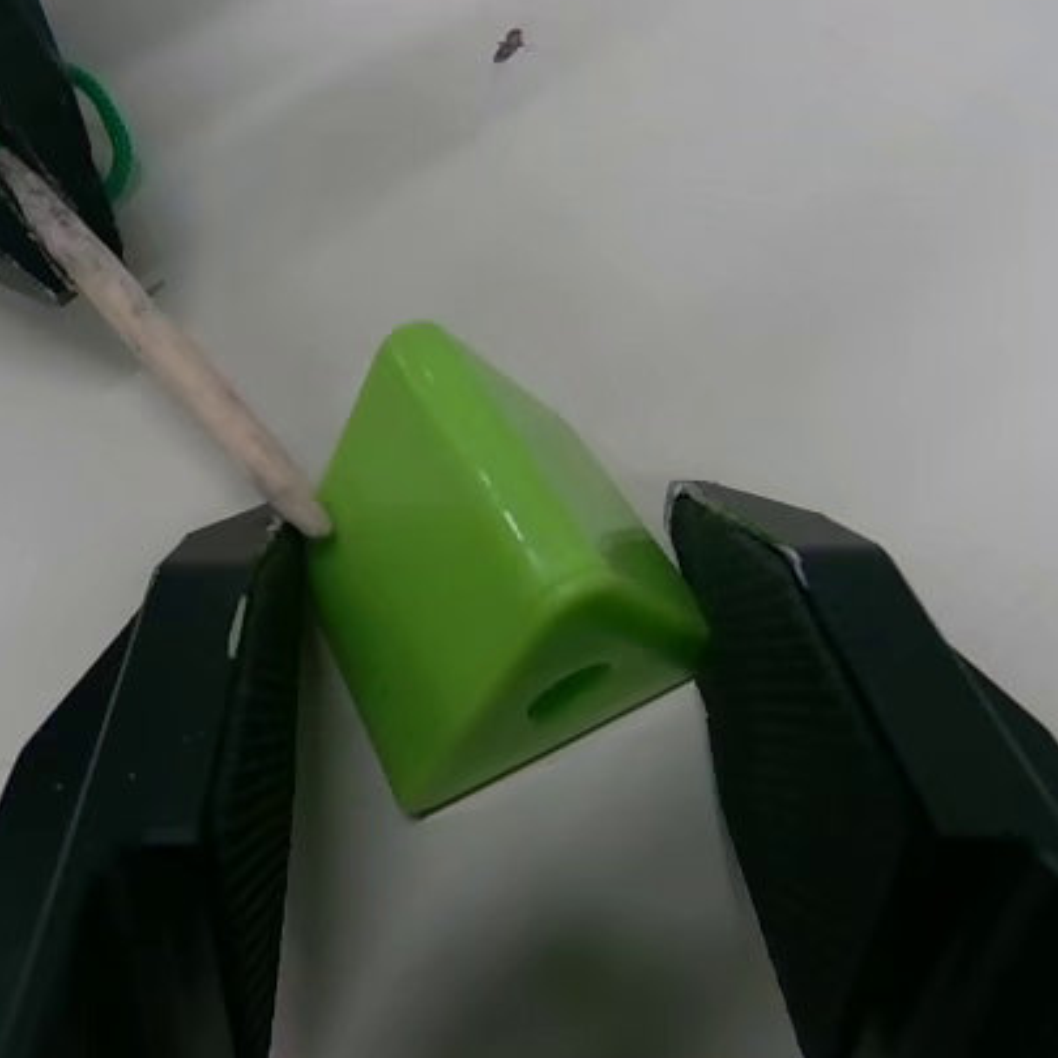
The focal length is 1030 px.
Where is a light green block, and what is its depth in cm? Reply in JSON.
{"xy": [481, 568], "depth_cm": 7.5}
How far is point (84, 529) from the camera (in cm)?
10.8
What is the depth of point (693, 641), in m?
0.085
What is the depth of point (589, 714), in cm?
8.8
